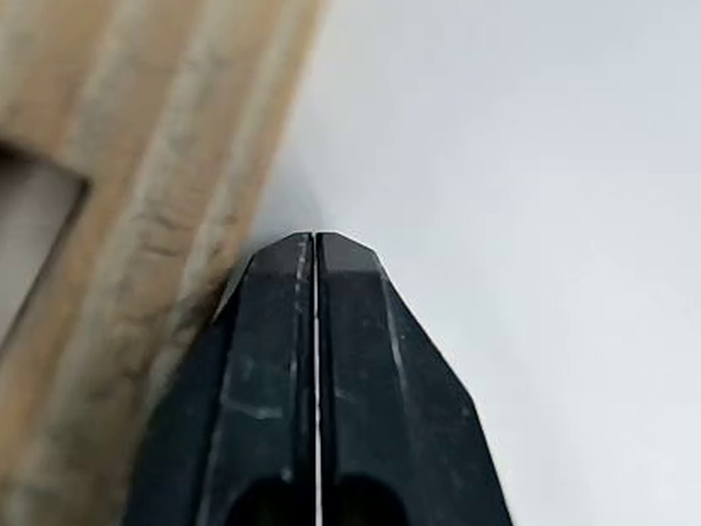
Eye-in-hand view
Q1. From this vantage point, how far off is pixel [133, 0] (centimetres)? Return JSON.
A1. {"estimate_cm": 7.4}

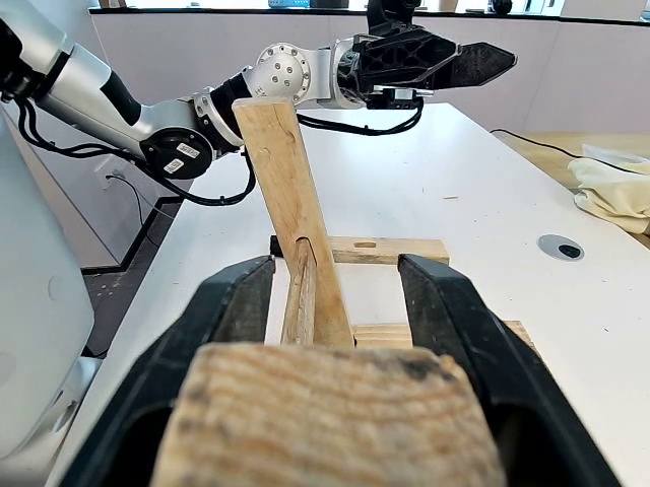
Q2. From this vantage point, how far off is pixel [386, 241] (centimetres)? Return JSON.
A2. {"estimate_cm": 43.8}

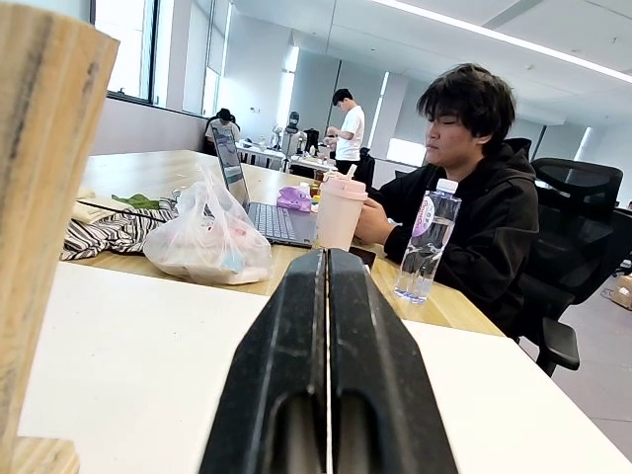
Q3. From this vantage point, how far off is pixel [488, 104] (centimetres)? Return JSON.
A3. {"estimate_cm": 78.0}

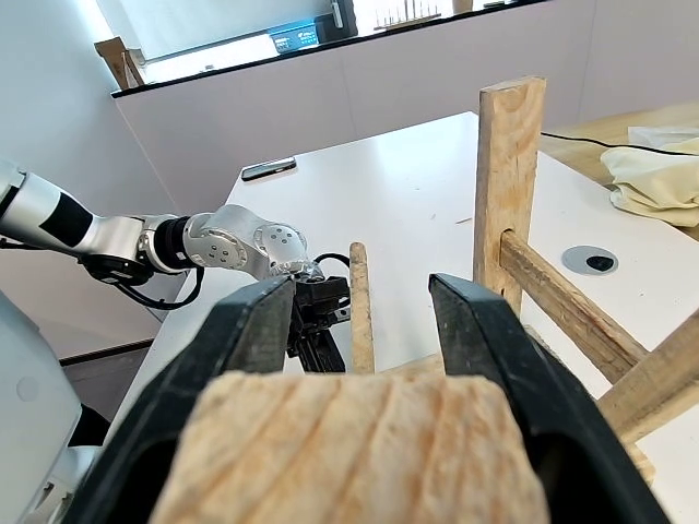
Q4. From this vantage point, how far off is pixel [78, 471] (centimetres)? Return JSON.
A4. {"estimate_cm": 31.4}

